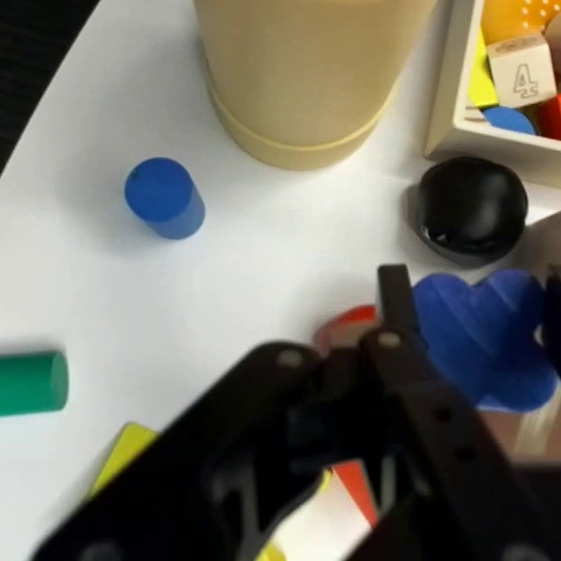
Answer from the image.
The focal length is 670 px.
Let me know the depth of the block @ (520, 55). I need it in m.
0.348 m.
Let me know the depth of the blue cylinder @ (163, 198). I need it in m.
0.291 m.
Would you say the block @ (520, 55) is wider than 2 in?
No.
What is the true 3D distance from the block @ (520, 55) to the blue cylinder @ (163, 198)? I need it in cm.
19.5 cm.
